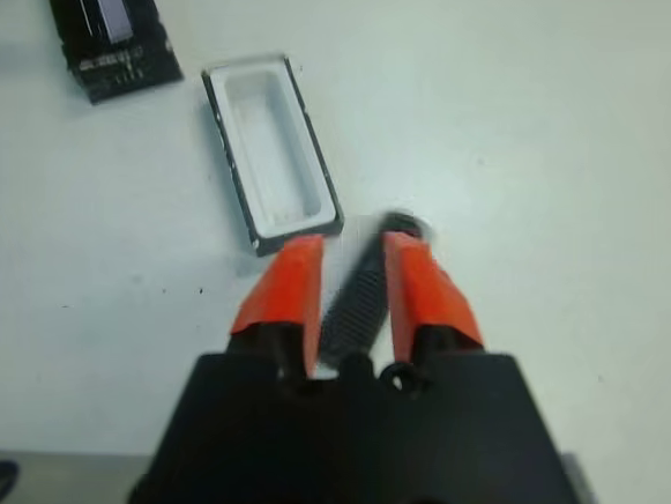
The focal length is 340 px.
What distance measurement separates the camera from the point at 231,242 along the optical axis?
0.193 m

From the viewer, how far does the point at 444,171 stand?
0.220 m

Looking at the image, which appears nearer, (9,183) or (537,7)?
(9,183)

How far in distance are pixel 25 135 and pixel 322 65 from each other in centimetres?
17.7

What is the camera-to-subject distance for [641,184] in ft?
0.759

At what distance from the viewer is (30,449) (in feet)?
0.509

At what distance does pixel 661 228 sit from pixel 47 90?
39.5 cm

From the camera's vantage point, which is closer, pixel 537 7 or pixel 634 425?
pixel 634 425

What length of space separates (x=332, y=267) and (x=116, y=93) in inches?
6.28

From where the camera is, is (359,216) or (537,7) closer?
(359,216)

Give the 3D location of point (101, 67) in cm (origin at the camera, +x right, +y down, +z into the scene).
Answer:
(-12.3, -9.6, 19.1)

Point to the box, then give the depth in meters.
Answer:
(269,150), 0.210 meters

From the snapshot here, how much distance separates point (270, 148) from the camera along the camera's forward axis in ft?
0.691

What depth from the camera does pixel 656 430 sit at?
18.3 centimetres

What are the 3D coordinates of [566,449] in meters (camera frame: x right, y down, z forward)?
(0.127, 0.108, 0.176)

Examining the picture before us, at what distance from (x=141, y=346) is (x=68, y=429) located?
47mm

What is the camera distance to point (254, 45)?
23.3 centimetres

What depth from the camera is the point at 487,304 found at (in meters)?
0.197
